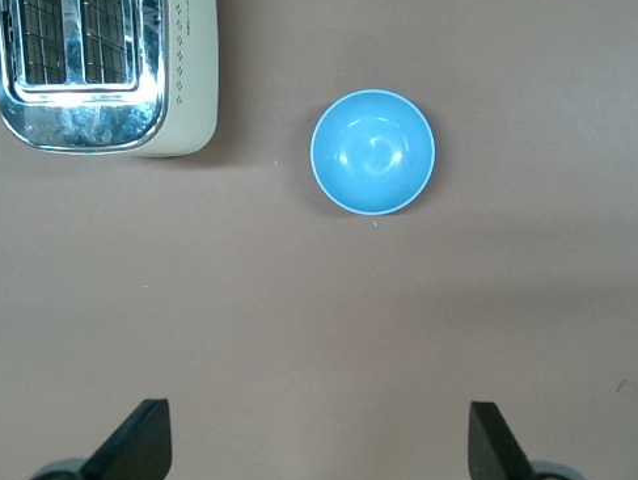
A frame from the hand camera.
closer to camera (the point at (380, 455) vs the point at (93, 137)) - the point at (93, 137)
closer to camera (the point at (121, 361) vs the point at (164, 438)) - the point at (164, 438)
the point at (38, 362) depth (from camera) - 684 millimeters
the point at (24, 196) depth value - 652 millimeters
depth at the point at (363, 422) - 657 millimeters
